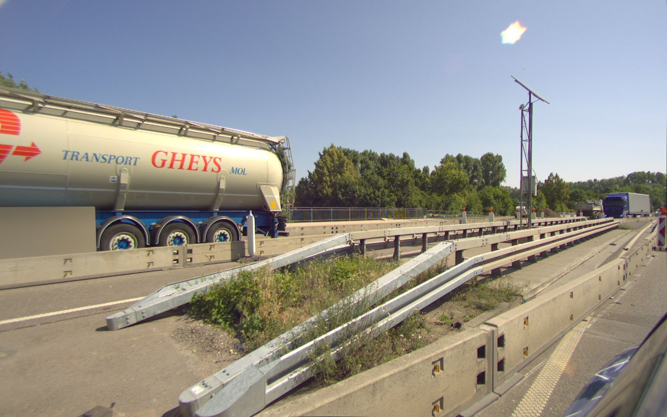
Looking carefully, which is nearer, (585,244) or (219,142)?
(219,142)

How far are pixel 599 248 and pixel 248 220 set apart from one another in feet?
39.5

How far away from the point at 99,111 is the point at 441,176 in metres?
49.3

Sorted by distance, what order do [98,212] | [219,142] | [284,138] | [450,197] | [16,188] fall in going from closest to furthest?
[16,188] < [98,212] < [219,142] < [284,138] < [450,197]

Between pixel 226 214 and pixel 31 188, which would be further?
pixel 226 214

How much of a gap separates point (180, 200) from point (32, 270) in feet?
12.7

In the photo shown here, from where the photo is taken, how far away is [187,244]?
27.9 ft

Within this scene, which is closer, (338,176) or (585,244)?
(585,244)

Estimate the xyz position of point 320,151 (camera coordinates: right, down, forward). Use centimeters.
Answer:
(-130, -734, 4953)

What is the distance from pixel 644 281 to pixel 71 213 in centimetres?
1244

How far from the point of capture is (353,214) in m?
40.7

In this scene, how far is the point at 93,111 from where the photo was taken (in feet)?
27.5

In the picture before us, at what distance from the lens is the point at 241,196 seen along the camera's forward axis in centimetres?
1102

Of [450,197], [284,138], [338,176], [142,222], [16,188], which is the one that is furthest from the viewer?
[450,197]

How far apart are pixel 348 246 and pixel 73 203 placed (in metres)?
6.54

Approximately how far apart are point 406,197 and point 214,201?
35.3m

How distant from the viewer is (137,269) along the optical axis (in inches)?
300

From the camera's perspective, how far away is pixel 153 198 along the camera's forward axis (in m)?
9.27

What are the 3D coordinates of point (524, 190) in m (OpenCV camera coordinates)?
(8.09, -0.57, 14.30)

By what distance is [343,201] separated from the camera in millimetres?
41760

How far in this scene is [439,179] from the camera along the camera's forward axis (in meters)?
52.5

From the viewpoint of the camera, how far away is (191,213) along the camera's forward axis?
33.3 ft

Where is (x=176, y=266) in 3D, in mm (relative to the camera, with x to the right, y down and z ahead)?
(-3630, 1409, 8215)
